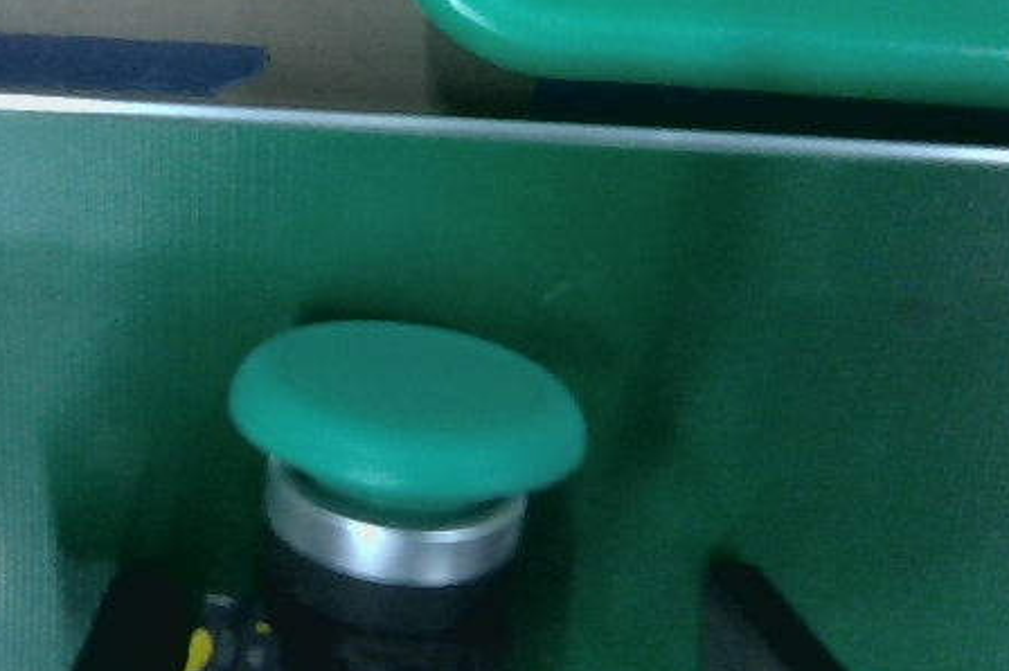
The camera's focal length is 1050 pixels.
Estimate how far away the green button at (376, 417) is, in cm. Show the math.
Physical size ≈ 4.1 cm
Endpoints: (233, 417), (582, 417)
Size in the image = 582 - 233 = 349 px
Distance = focal length × physical size / size in the image = 1050 × 4.1 / 349 = 12.3 cm
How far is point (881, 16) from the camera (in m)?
0.180
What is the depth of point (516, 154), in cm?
12.8
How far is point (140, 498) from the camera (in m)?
0.137
